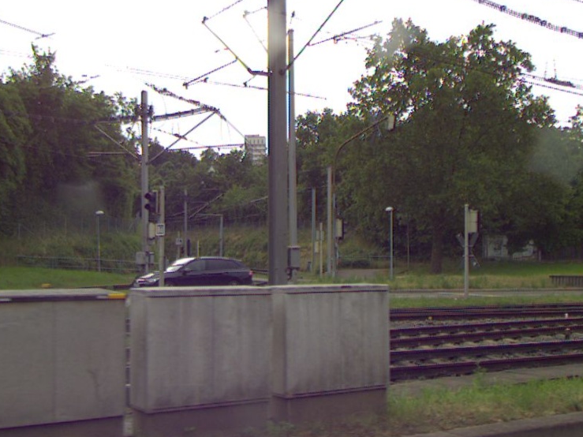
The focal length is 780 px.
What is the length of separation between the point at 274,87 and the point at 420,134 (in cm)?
3640

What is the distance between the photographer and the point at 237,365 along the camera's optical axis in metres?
5.97

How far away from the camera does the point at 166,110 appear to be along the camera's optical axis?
106 feet

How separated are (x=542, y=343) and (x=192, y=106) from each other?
20.4 metres

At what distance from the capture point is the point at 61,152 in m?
53.9

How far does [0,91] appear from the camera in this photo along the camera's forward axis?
3926cm

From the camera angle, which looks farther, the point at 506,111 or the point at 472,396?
the point at 506,111

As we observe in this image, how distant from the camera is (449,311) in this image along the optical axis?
21504 millimetres

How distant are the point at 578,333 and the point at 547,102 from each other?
41184 mm

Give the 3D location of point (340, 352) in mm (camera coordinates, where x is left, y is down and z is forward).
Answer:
(-401, 1092, 6650)

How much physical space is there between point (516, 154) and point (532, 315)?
33329 millimetres

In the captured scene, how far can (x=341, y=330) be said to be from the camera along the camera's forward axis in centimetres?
661

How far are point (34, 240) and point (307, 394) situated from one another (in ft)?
157

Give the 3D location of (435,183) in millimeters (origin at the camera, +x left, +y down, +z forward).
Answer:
(-9149, -2130, 52118)

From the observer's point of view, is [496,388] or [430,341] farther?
[430,341]

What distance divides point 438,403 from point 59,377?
141 inches

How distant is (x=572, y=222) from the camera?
59.0 meters

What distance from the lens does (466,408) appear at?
22.6ft

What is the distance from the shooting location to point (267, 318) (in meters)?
6.33

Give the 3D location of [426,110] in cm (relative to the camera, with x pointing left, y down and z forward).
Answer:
(-812, -629, 4942)

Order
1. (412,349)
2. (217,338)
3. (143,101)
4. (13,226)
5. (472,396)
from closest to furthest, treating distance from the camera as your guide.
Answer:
(217,338) < (472,396) < (412,349) < (143,101) < (13,226)

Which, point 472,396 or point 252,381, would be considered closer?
point 252,381

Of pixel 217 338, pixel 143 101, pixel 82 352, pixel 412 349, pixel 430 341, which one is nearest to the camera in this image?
pixel 82 352
